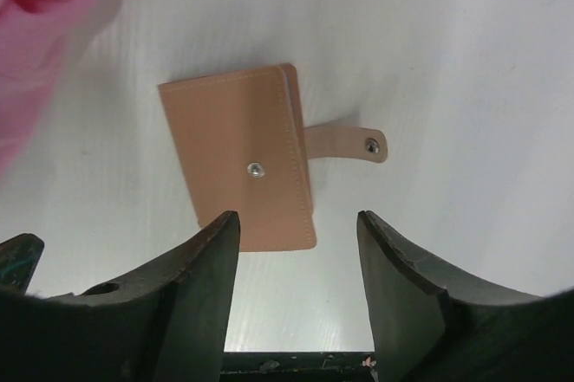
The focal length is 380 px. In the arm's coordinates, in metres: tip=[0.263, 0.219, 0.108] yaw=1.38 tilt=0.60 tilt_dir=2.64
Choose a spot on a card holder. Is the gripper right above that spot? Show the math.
Card holder: at (245, 145)
Where the gripper would land: (278, 176)
Offset right in the picture ≈ -0.015 m
Offset up in the picture ≈ 0.015 m
Picture right, in the arm's axes = (cos(yaw), sin(yaw)) = (cos(1.38), sin(1.38)) = (0.190, 0.982)
Picture up, in the arm's axes = (-sin(yaw), cos(yaw)) = (-0.982, 0.190)
Move = offset right × picture right + offset up × picture up = -0.015 × (0.190, 0.982) + 0.015 × (-0.982, 0.190) = (-0.018, -0.012) m
Goal = tip + move = (0.263, 0.219) + (-0.018, -0.012) = (0.245, 0.207) m
Distance to move = √((-0.018)² + (-0.012)²) = 0.022 m
Lined up (within 0.02 m)? 0.022 ≥ 0.02, so no
